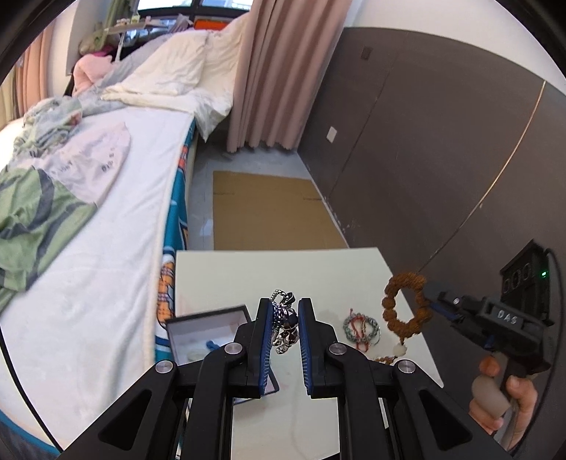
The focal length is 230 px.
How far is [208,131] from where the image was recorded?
1.00 m

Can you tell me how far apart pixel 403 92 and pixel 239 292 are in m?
1.06

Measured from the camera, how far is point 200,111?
90.2 centimetres

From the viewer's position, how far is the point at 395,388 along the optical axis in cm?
5.6

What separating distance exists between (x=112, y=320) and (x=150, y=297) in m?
0.07

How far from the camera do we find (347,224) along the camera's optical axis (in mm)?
1209

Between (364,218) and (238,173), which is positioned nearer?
(364,218)

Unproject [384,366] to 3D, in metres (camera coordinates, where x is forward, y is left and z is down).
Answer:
(0.067, -0.038, 0.050)

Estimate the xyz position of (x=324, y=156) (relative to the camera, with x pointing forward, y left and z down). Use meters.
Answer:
(1.452, -0.275, -0.500)

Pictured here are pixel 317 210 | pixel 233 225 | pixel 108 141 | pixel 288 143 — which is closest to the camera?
pixel 108 141

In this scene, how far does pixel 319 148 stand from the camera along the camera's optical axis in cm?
151.1

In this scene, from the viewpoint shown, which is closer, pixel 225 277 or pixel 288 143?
pixel 225 277

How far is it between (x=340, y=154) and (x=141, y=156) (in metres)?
1.09

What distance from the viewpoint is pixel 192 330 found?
0.815 feet

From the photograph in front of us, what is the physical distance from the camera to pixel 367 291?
41.3cm

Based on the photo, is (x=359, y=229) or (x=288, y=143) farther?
(x=288, y=143)

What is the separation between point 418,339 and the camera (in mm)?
351

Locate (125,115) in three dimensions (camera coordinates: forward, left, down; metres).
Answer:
(0.721, 0.686, -0.518)

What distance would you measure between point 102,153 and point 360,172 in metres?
1.12

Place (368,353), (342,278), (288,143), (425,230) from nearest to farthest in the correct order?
(368,353) < (342,278) < (425,230) < (288,143)

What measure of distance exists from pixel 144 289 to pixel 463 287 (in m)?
0.86

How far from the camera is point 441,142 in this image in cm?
64.5

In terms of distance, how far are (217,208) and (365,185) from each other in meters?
0.76
